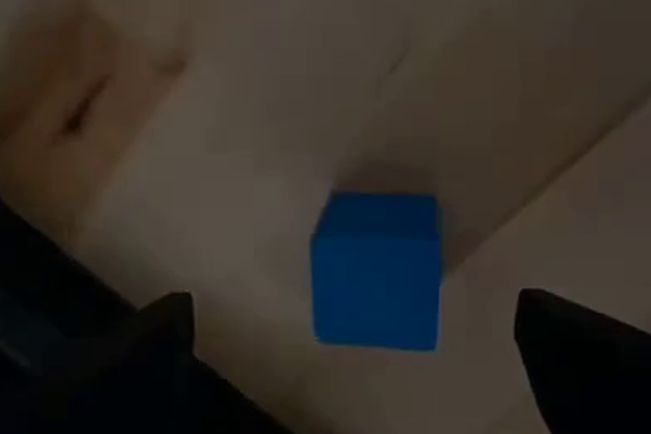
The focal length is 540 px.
how far left right up down to get on the blue cube near <376, 267>
Report lengths in cm.
Answer:
0.4 cm to the right and 0.6 cm up
How far in front of the end effector tip, along its axis, is the blue cube near <376, 267>? Report lengths in cm.
Answer:
1.0 cm
